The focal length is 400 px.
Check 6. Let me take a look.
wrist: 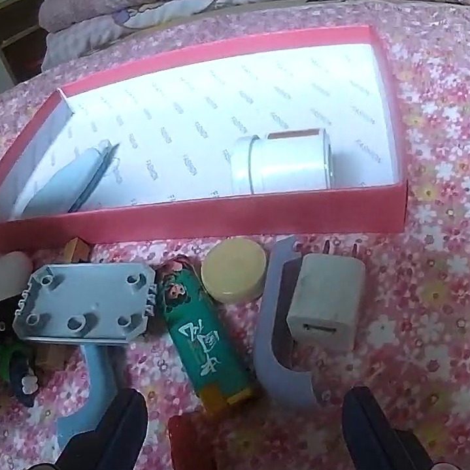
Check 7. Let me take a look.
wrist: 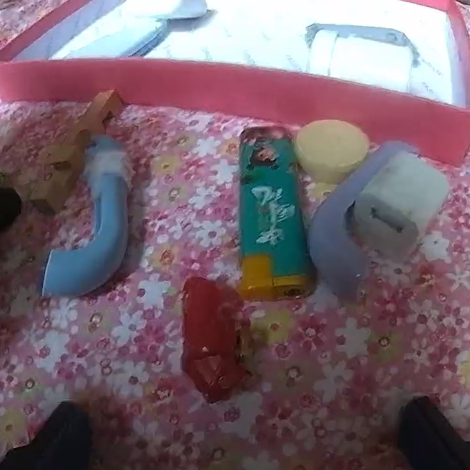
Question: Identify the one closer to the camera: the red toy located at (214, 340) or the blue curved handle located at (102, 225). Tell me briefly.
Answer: The closer one is the red toy.

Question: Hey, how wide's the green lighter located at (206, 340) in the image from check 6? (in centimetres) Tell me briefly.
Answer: About 2.3 cm, judging by the image.

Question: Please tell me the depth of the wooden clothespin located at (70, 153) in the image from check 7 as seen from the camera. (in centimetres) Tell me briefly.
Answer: Approximately 16.0 cm.

